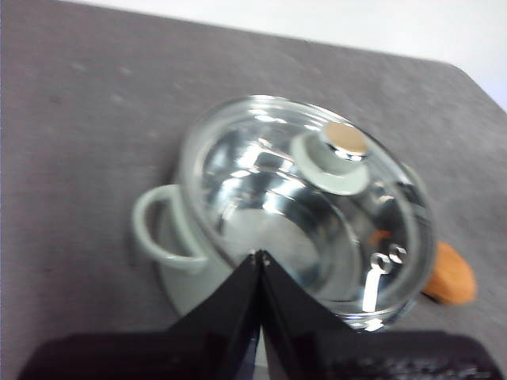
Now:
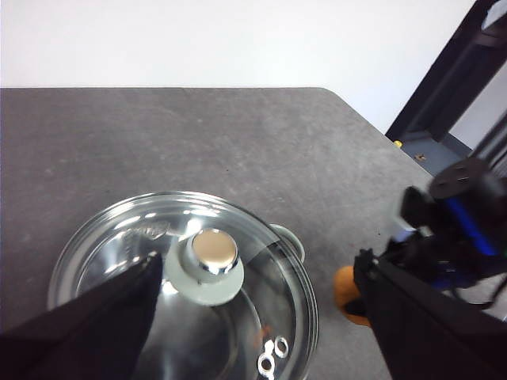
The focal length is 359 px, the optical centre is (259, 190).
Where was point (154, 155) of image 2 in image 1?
[270, 92]
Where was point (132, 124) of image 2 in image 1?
[253, 62]
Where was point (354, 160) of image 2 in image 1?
[478, 139]
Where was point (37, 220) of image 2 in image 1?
[164, 122]
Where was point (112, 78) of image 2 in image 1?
[242, 18]
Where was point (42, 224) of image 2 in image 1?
[167, 126]
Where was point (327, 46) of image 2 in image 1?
[466, 16]
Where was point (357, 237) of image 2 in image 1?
[472, 213]
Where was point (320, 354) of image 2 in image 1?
[416, 310]
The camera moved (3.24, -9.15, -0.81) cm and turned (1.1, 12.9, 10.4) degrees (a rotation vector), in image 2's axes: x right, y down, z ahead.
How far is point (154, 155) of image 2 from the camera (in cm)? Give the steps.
In image 1: (270, 92)
Lens distortion: small
With the camera's turn undone = (270, 92) rotated by (-1.1, -12.9, -10.4) degrees = (171, 104)
Shift in y = 104 - 155 = -51 px
Pixels from centre = 104 - 190 = -86 px
Depth = (focal length * move down - pixels from centre * move ahead) / shift = (359 * (-9.15) - (-86) * (-0.81)) / (-51) = (-3284.85 - 69.66) / (-51) = -3354.51 / (-51) = 65.8 cm
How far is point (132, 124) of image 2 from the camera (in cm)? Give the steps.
In image 1: (253, 62)
Lens distortion: small
With the camera's turn undone = (253, 62) rotated by (-1.1, -12.9, -10.4) degrees = (148, 76)
Shift in y = 76 - 124 = -48 px
Pixels from centre = 76 - 190 = -114 px
Depth = (focal length * move down - pixels from centre * move ahead) / shift = (359 * (-9.15) - (-114) * (-0.81)) / (-48) = (-3284.85 - 92.34) / (-48) = -3377.19 / (-48) = 70.4 cm
